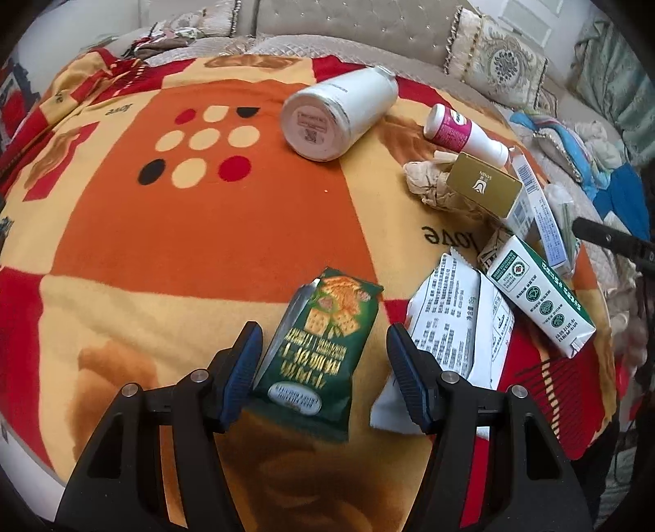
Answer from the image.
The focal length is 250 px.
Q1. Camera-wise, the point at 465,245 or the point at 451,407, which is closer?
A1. point at 451,407

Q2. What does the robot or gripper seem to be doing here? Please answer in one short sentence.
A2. It seems to be reaching toward assorted packages on a bed, perhaps to pick one up.

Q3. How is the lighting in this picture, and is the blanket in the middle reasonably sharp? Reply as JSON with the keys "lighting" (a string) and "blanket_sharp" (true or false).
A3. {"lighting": "bright", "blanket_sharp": true}

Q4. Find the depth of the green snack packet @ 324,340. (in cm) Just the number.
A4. 11.1

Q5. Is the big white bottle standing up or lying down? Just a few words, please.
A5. Lying on its side

